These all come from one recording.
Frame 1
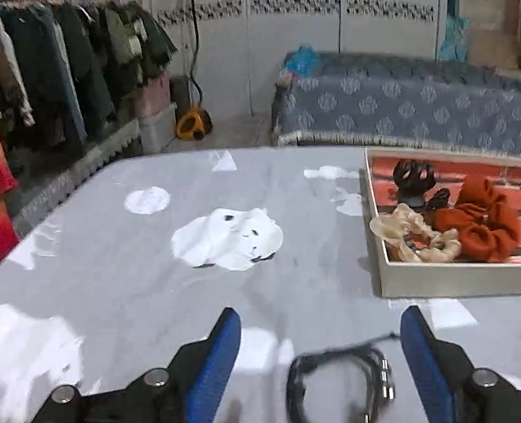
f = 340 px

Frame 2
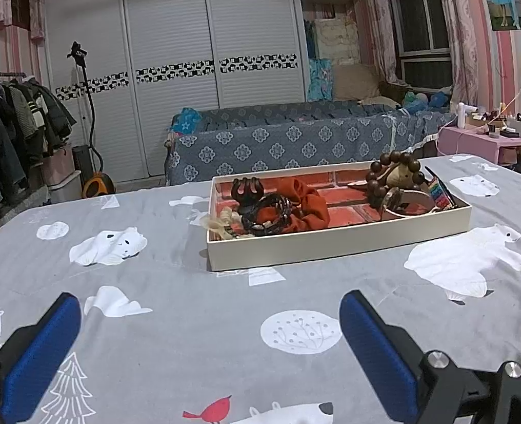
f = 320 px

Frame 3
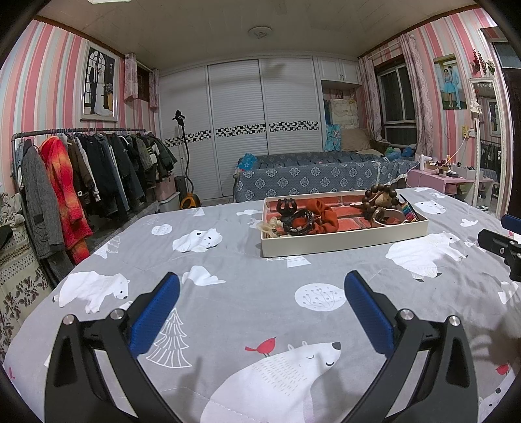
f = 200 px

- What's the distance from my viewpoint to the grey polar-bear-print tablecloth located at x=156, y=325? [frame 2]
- Roughly 9.5 inches from the viewpoint.
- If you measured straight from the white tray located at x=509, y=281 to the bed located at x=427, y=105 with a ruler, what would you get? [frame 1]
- Roughly 52.9 inches.
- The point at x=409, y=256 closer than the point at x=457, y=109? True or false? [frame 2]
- True
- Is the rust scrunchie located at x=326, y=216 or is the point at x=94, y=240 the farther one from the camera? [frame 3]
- The point at x=94, y=240, it's more distant.
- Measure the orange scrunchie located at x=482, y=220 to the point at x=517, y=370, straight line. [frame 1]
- I'd say 5.9 inches.
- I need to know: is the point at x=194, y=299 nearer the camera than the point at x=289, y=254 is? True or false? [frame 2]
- True
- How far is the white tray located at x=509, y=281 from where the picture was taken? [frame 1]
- Roughly 8.2 inches from the viewpoint.
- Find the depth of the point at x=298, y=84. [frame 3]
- Its depth is about 118.0 inches.
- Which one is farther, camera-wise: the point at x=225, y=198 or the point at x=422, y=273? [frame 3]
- The point at x=225, y=198 is the farther one.
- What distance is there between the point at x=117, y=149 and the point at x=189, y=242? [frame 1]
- Around 81.2 inches.
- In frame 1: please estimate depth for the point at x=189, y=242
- It's roughly 12.6 inches from the lens.
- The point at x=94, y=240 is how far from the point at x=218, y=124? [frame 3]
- Best guess: 107.7 inches.
